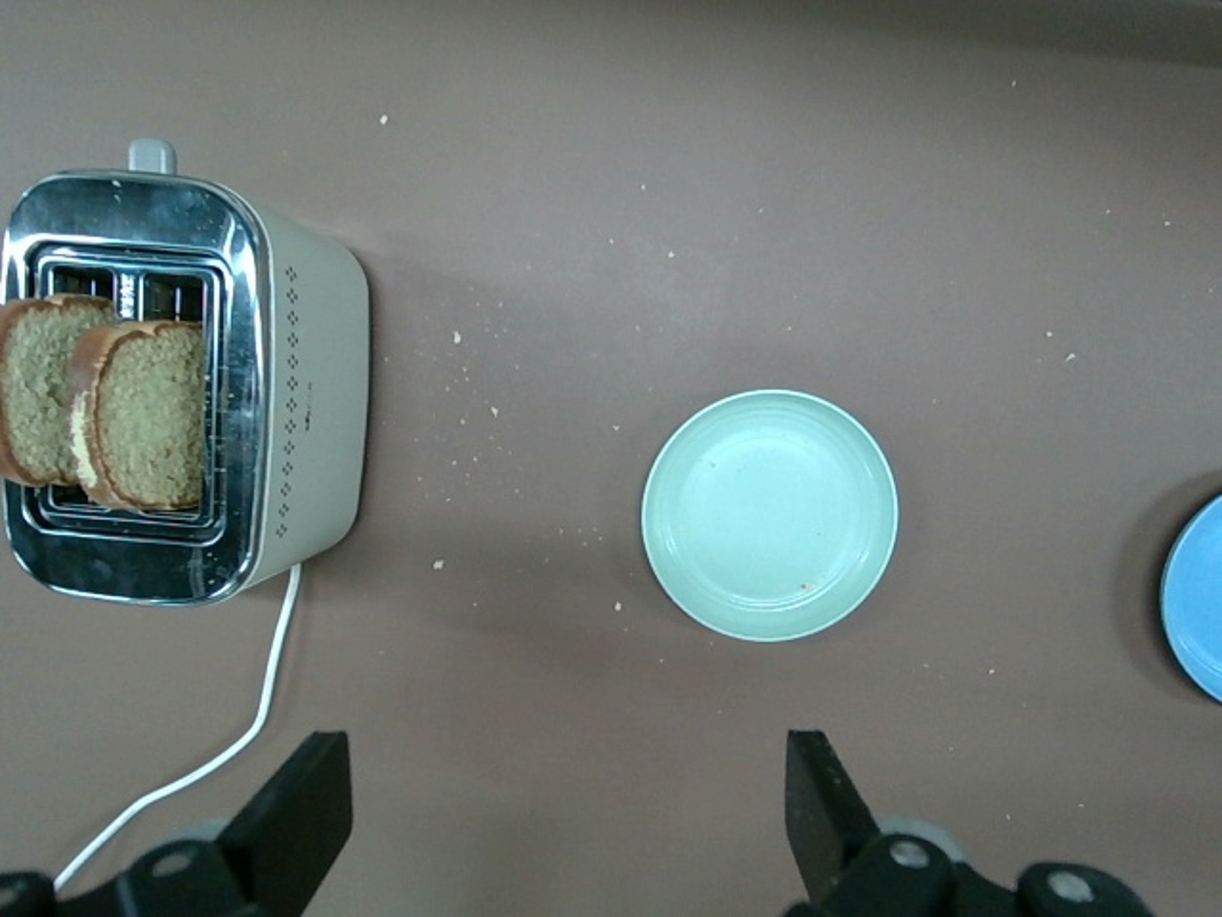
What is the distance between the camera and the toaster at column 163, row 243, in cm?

It's 40.8 centimeters away.

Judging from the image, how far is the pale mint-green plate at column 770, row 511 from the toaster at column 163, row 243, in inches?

Approximately 17.5 inches.

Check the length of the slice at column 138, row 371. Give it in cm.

Roughly 10.1 centimeters at its longest.

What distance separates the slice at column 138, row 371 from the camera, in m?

0.393 meters or so.

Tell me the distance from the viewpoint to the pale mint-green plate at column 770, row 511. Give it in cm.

About 58.9 centimeters from the camera.

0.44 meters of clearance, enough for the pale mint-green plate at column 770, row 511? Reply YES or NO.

YES

